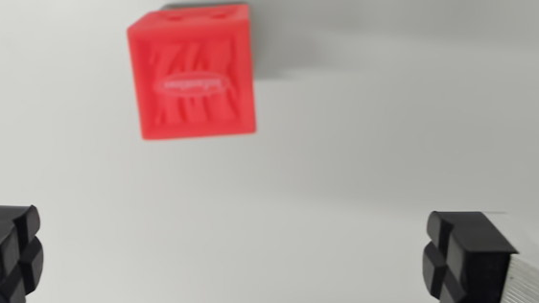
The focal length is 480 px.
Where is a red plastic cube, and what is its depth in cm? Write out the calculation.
Pixel: (192, 63)
Opposite edges: (134, 76), (251, 67)
Span in pixels = √((251 - 134)² + (76 - 67)²) = 117 px
Physical span ≈ 5.3 cm
Distance from the camera = focal length · physical span / span in pixels = 480 · 5.3 / 117 = 21.7 cm
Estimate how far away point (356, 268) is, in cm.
36.8
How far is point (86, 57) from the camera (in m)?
0.326
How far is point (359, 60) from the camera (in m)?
0.323
